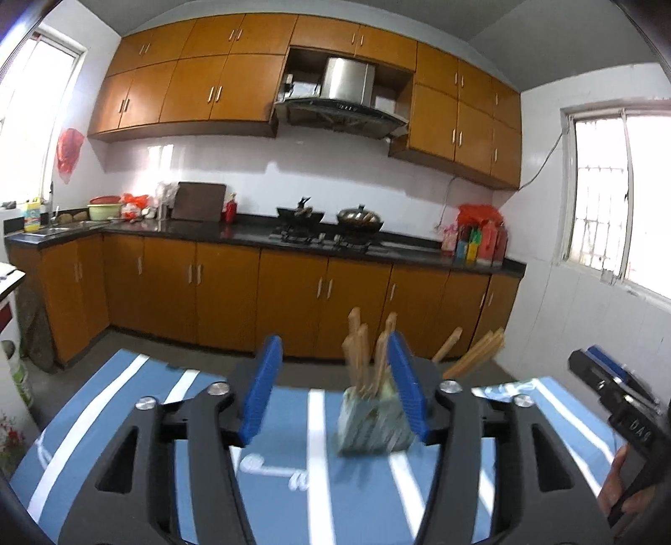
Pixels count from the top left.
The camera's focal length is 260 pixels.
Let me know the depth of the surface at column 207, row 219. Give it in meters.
1.73 m
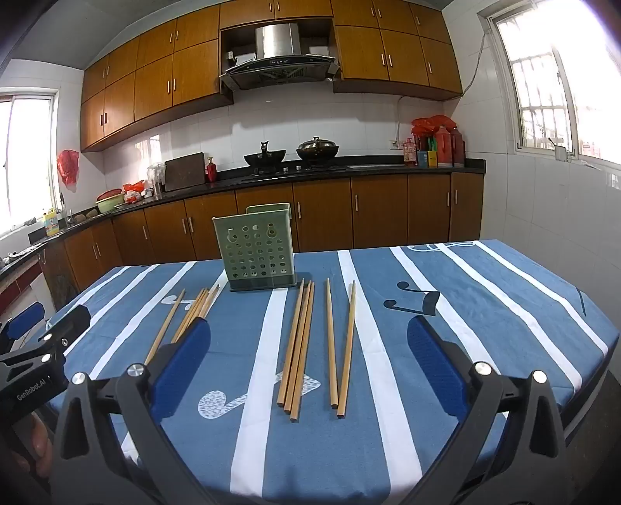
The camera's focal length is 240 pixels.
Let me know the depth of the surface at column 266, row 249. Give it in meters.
0.41 m
